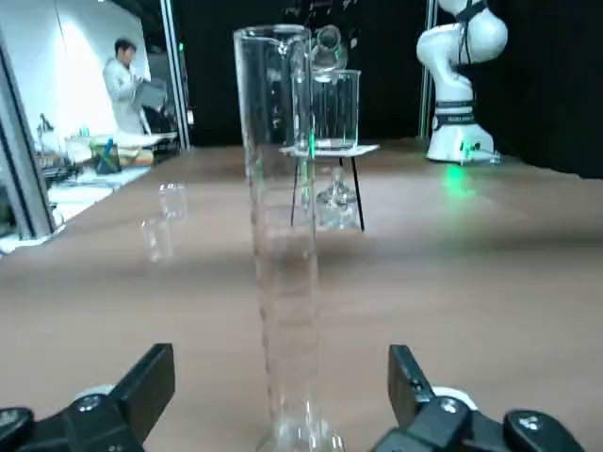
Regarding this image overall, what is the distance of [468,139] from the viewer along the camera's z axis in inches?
43.84

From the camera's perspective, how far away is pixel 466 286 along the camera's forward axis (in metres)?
0.423

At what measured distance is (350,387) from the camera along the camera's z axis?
0.938 ft

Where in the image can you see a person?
[126, 85]

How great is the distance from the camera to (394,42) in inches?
63.73

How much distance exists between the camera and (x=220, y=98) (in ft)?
5.526

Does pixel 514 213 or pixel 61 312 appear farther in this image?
pixel 514 213

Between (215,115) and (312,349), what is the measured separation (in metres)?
1.688

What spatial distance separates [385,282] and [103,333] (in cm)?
31.4

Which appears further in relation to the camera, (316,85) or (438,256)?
(316,85)

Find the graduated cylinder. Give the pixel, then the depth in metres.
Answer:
(283, 235), 0.164 metres

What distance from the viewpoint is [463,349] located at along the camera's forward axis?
12.64 inches

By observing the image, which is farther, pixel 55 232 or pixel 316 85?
pixel 55 232

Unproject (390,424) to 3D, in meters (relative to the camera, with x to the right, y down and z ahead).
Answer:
(0.061, 0.134, 0.252)

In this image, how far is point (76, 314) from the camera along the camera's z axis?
1.314 ft

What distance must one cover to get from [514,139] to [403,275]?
3.108ft

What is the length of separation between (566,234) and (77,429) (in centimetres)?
66.1

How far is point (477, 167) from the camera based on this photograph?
3.490 feet

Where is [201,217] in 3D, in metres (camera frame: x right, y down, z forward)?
(-0.200, -0.028, 0.717)
